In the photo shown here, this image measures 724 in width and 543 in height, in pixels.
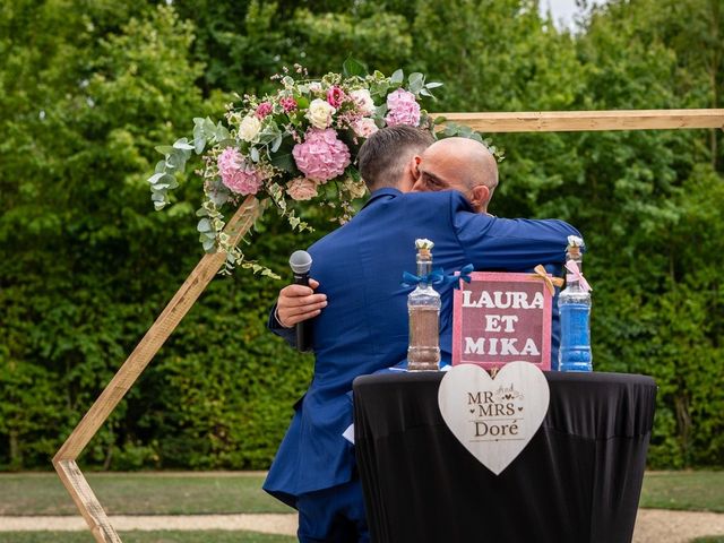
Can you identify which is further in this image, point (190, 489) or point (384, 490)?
point (190, 489)

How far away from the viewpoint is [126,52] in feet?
42.3

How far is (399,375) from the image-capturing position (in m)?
2.88

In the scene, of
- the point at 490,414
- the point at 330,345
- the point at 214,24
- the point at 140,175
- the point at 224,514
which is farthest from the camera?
the point at 214,24

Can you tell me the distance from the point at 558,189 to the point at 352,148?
970 cm

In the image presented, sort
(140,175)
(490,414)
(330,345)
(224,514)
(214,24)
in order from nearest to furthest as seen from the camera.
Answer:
(490,414) < (330,345) < (224,514) < (140,175) < (214,24)

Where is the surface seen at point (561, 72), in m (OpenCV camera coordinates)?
(2.28, -2.27, 14.23)

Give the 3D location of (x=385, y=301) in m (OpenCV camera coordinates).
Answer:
(0.06, 0.08, 3.38)

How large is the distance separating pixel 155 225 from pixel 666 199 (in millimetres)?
5463

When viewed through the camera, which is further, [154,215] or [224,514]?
[154,215]

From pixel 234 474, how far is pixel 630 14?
10771 millimetres

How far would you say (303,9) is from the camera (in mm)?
15328

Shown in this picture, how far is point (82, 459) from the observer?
527 inches

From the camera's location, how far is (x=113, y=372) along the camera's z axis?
13.6 meters

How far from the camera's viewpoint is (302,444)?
11.5 ft

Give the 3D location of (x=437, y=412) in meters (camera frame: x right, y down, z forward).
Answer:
(0.17, 0.32, 2.86)

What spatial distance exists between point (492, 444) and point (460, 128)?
2.07 meters

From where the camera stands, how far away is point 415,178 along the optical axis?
11.7 ft

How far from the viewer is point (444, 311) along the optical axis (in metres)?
3.27

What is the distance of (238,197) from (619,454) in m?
2.11

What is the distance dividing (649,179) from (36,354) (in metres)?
6.91

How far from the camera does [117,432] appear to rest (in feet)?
45.0

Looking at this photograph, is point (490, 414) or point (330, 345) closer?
point (490, 414)
